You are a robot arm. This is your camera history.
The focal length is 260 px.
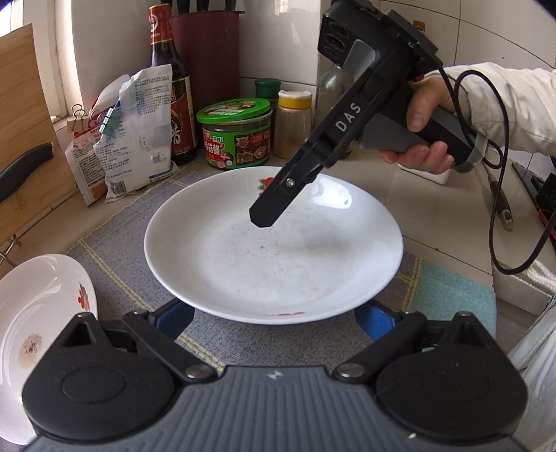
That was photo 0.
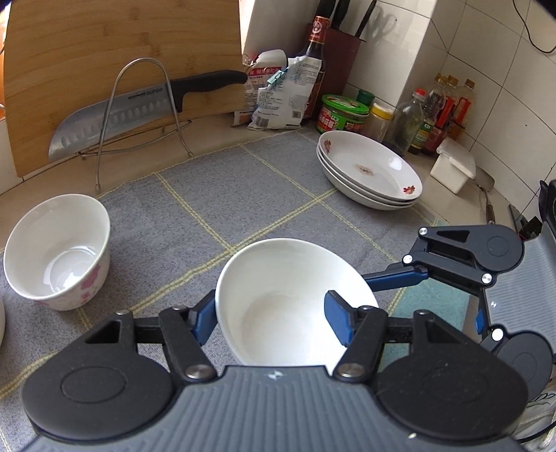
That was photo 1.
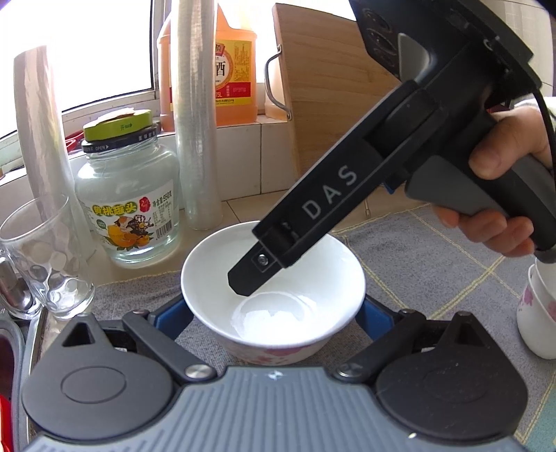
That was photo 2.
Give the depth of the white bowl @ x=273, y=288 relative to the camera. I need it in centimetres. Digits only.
19.1
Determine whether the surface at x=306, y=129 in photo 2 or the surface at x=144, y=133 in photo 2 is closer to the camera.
surface at x=144, y=133 in photo 2
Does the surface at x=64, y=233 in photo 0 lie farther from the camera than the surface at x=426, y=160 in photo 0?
yes
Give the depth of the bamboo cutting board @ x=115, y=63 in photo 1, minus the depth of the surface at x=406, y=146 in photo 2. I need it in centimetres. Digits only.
14.8
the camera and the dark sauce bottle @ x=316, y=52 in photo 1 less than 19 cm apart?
no
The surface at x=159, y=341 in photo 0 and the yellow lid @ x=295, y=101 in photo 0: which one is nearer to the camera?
surface at x=159, y=341 in photo 0
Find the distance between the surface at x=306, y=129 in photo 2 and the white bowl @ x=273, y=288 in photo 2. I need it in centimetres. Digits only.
19.1
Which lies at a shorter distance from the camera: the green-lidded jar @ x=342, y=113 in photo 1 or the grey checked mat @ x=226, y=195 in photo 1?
grey checked mat
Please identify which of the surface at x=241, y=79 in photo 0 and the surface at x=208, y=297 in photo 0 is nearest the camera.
surface at x=208, y=297 in photo 0
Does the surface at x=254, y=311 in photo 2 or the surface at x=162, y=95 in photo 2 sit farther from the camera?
surface at x=162, y=95 in photo 2
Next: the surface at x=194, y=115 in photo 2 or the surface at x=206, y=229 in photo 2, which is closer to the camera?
surface at x=194, y=115 in photo 2
